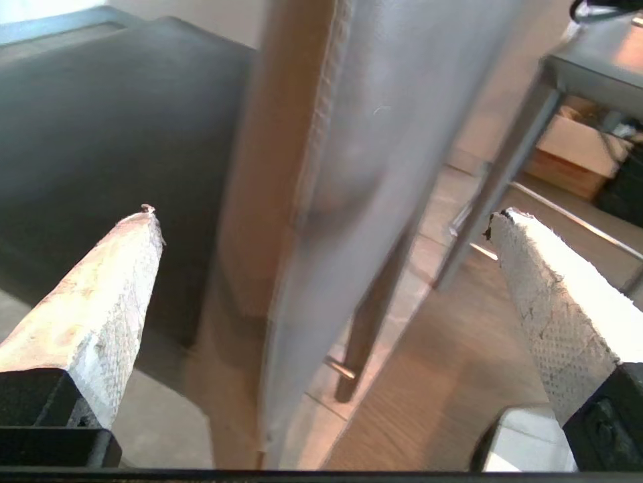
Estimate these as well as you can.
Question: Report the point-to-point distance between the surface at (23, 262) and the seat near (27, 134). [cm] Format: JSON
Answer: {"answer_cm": 13.5}

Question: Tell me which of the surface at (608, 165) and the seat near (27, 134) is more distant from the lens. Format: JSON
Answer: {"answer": "surface at (608, 165)"}

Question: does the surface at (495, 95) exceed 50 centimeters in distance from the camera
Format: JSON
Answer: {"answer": true}

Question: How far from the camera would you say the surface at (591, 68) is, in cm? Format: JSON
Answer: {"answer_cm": 72.3}

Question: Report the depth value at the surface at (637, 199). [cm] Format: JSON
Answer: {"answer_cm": 138.6}

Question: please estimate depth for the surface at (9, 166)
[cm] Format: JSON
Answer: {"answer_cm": 30.5}

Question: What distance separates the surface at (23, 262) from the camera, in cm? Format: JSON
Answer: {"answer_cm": 25.7}

